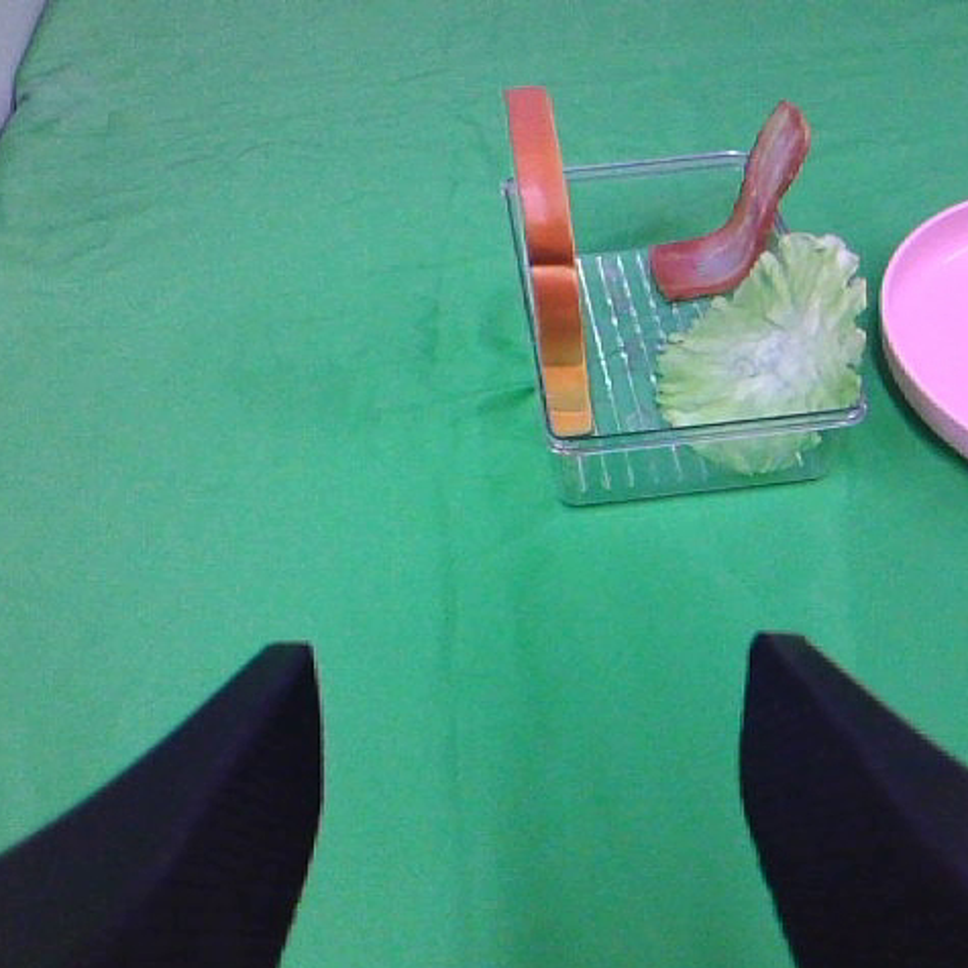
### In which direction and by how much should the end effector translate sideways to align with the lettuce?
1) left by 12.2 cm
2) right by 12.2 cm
2

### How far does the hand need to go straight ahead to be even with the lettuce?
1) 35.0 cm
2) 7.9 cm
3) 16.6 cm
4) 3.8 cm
1

